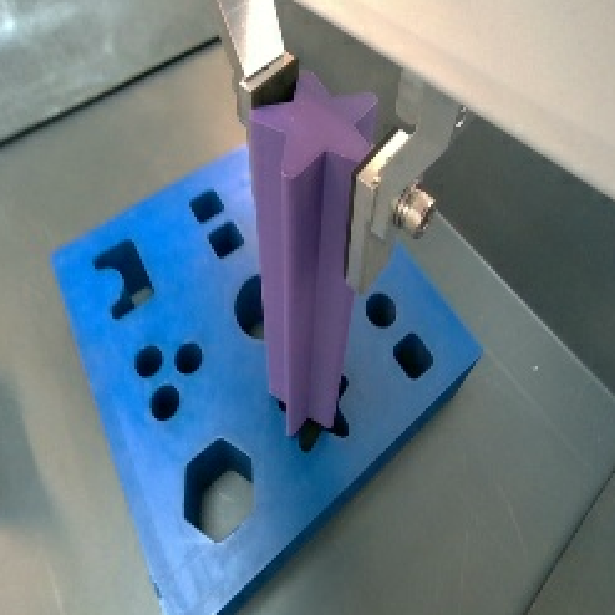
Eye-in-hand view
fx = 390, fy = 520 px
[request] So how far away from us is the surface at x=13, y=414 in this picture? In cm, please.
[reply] 28.3 cm.
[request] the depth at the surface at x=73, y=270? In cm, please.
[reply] 28.0 cm.
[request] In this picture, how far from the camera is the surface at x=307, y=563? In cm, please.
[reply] 25.2 cm.
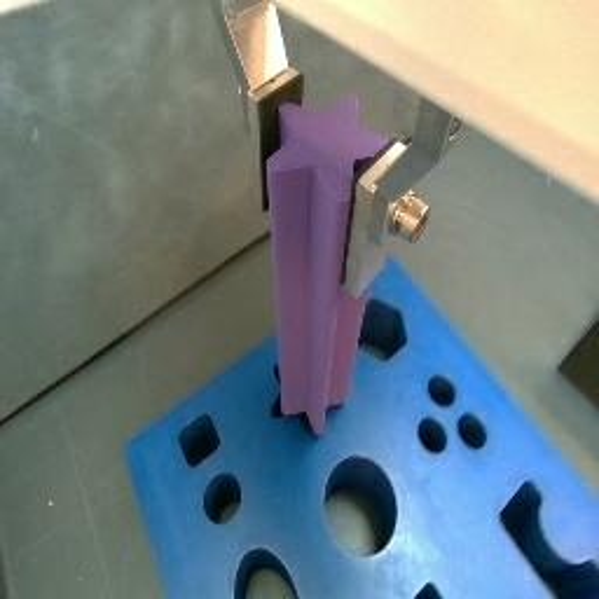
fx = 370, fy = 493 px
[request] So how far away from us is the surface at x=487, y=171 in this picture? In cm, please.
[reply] 43.5 cm.
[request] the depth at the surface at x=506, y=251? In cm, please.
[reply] 37.4 cm.
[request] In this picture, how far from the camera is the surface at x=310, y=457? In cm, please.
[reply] 22.9 cm.
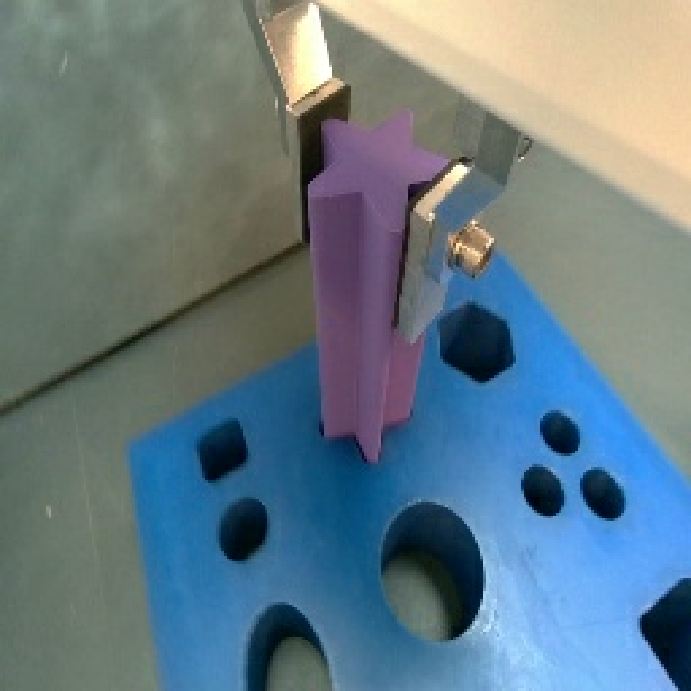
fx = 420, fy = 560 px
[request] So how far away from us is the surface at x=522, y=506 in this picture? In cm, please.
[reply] 18.6 cm.
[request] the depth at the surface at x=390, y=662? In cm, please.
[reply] 16.0 cm.
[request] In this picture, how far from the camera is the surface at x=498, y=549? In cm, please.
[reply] 17.8 cm.
